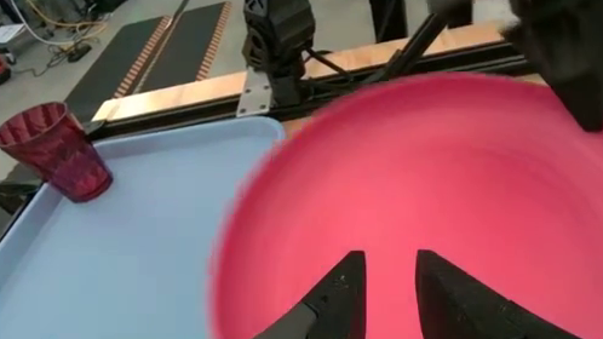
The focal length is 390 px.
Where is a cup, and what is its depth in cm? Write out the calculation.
Position in the image: (41, 137)
Opposite edges: (39, 176), (79, 122)
Apparent span = √((79 − 39)² + (176 − 122)²) = 67 px
Physical span ≈ 8.5 cm
Depth = focal length × physical span ÷ apparent span = 390 × 8.5 ÷ 67 = 49.5 cm
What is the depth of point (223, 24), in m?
3.196
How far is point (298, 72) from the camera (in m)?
0.559
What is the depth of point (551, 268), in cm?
22.1
